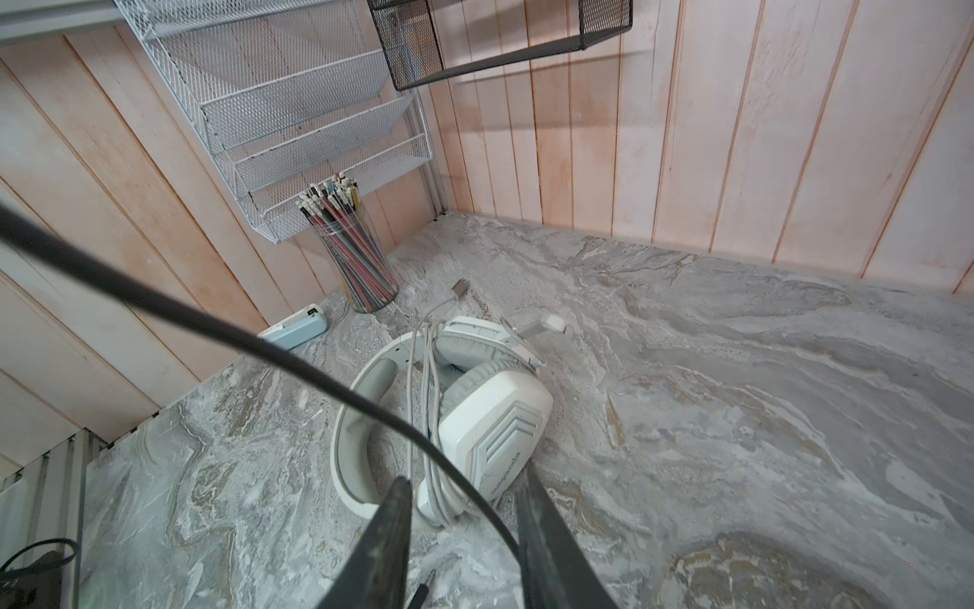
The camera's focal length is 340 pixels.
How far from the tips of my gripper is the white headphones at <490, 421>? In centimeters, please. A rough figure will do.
15 centimeters
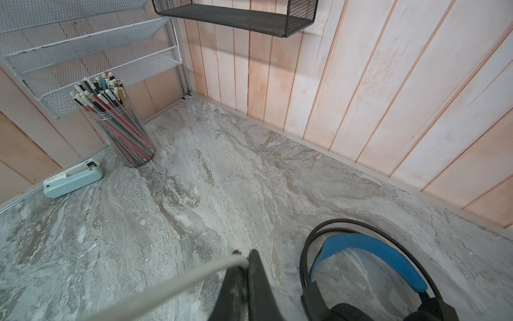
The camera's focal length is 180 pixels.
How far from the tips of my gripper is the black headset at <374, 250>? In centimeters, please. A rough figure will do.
31 centimeters
